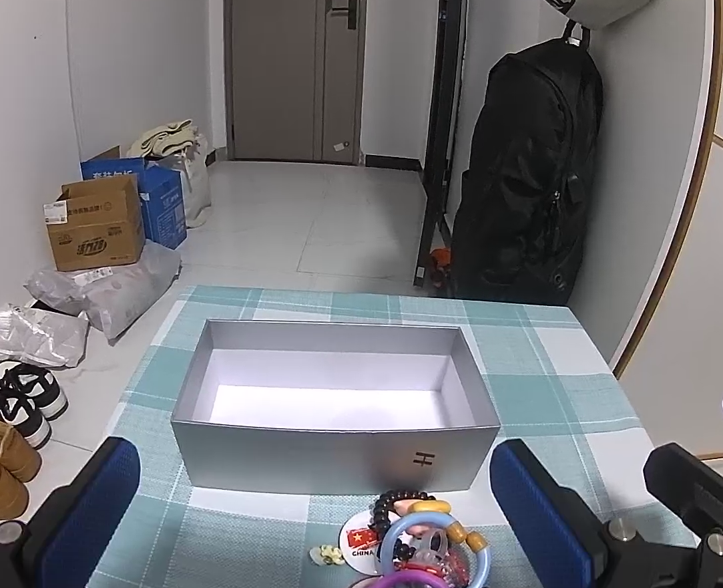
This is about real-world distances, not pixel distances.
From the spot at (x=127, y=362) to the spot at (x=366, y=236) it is 1010 mm.
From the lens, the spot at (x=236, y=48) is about 2123 mm away.
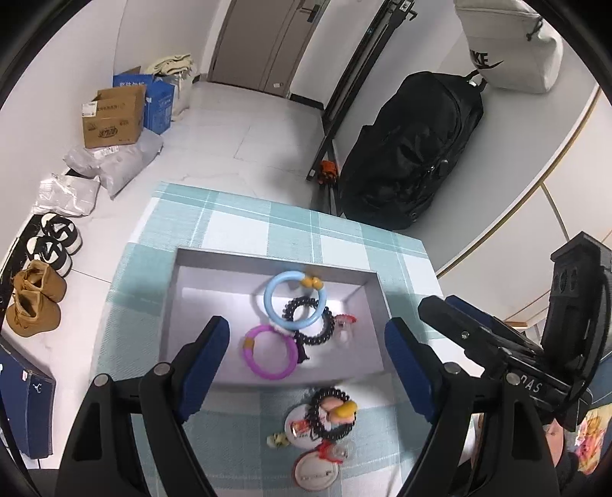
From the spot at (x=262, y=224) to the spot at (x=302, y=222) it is 58 mm.
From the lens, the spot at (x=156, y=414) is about 47 mm away.
